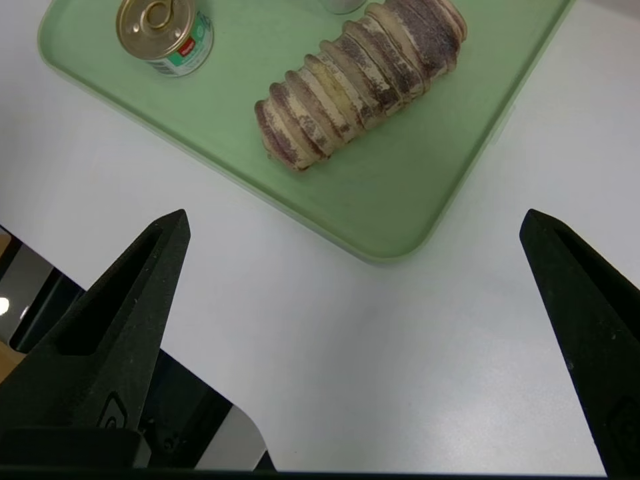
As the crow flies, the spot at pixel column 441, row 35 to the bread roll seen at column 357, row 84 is 6.2 centimetres.
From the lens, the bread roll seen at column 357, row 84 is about 27.5 centimetres away.
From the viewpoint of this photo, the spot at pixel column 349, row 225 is 30.9 centimetres away.
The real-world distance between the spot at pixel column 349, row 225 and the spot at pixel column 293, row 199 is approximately 4.7 centimetres.
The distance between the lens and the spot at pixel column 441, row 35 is 27.4 centimetres.
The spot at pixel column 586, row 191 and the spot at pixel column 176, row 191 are 29.4 centimetres apart.
